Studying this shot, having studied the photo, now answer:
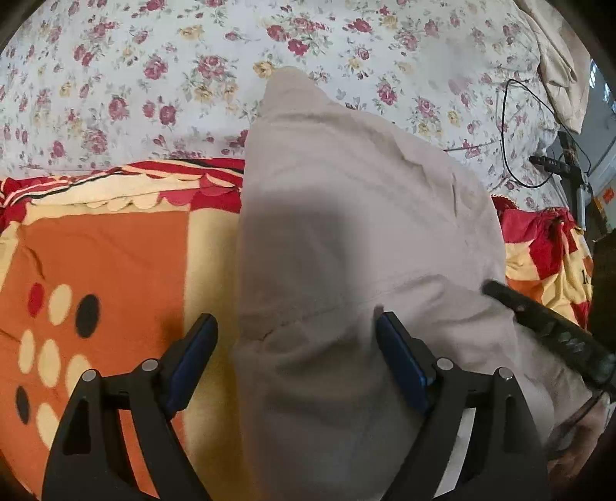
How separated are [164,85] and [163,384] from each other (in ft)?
0.857

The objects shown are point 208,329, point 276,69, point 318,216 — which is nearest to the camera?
point 208,329

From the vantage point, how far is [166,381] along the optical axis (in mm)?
61

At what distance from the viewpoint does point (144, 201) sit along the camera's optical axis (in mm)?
192

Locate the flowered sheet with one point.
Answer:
(115,77)

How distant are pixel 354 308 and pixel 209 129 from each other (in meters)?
0.214

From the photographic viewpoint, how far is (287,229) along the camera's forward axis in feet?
0.382

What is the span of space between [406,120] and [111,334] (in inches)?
13.61

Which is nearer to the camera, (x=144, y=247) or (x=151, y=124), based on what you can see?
(x=144, y=247)

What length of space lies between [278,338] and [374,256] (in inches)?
2.55

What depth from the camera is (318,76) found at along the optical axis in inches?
7.67

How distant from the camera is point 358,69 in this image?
0.645 ft

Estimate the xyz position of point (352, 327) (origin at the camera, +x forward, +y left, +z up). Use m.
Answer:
(0.105, -0.025, -0.035)

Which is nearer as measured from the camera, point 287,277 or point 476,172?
point 287,277

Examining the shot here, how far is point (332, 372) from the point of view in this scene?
0.304 ft

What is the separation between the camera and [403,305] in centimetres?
11.8

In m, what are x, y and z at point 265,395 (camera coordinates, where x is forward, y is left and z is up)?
(0.088, 0.014, -0.061)

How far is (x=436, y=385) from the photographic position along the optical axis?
6.1 cm
